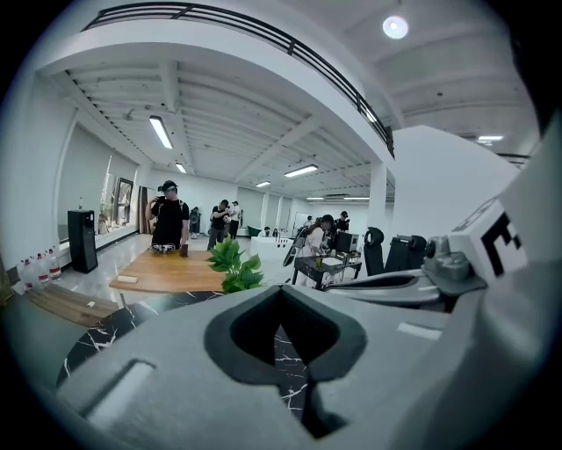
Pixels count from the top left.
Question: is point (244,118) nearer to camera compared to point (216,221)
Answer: yes

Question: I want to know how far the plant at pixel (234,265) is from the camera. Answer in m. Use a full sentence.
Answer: In camera coordinates, the plant at pixel (234,265) has a depth of 0.47m.

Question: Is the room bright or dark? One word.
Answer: Bright

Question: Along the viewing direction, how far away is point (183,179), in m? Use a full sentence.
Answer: The estimated depth of point (183,179) from the camera is 4.35m.

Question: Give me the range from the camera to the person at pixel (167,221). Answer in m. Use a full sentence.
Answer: From the viewpoint of this photo, the person at pixel (167,221) is 1.49m away.

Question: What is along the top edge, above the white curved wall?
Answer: A black railing

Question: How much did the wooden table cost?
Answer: Can't tell from the photo

